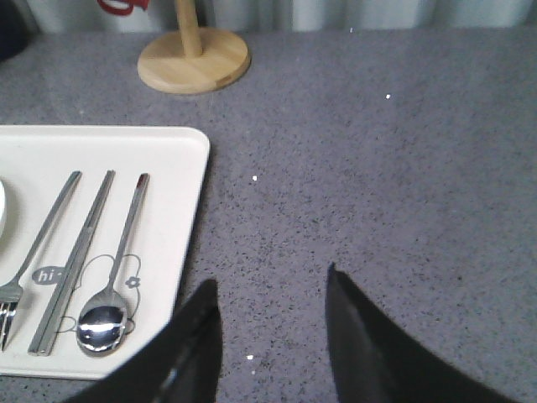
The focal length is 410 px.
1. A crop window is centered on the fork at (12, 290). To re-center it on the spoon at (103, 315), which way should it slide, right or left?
right
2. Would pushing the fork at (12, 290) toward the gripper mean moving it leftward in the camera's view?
no
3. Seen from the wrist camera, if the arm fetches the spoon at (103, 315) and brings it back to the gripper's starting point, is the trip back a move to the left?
no
